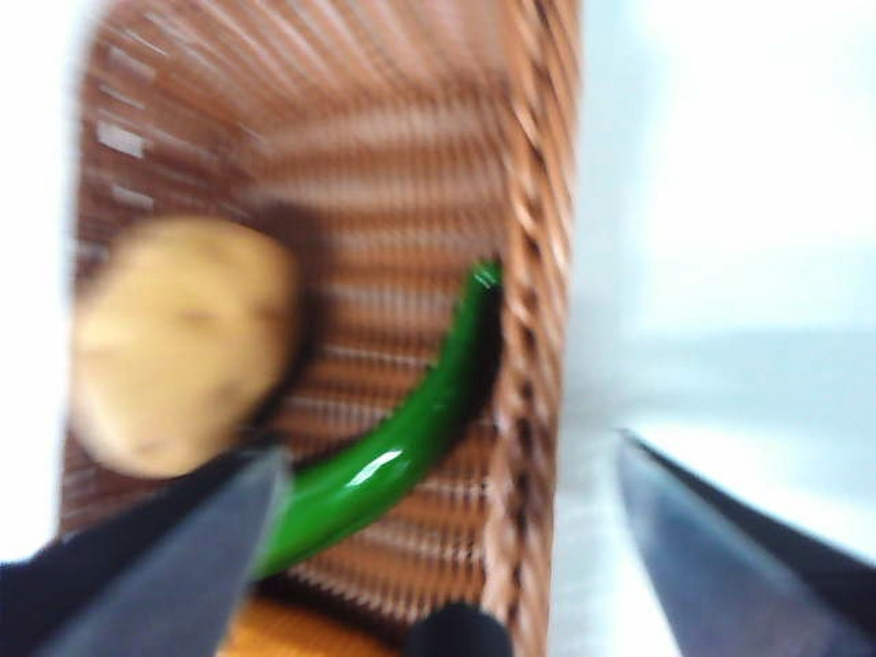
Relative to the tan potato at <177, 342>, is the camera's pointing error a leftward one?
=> No
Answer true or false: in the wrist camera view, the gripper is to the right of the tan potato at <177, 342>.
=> True
